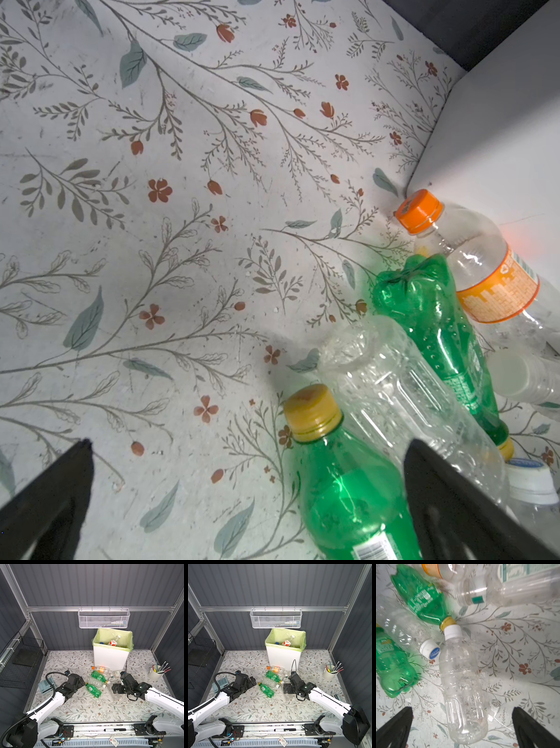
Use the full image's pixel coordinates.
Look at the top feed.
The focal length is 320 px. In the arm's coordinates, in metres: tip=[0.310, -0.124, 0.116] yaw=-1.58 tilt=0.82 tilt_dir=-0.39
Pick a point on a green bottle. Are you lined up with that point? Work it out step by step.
Green bottle: at (341, 489)
Going straight down, the gripper lands at: (179, 420)
Gap right in the image ≈ 0.076 m
Gap up in the image ≈ -0.029 m
Image right, in the arm's axes = (cos(yaw), sin(yaw)) = (cos(-1.58), sin(-1.58)) = (-0.009, -1.000)
Image up, in the arm's axes = (-sin(yaw), cos(yaw)) = (1.000, -0.009)
Move = gap right · image right + gap up · image up = 0.076 · (-0.009, -1.000) + (-0.029) · (1.000, -0.009) = (-0.030, -0.076) m
New position = tip + move = (0.310, -0.124) + (-0.030, -0.076) = (0.280, -0.200) m
Length of the move = √((-0.030)² + (-0.076)²) = 0.082 m
Lined up (within 0.02 m)? 0.082 ≥ 0.02, so no
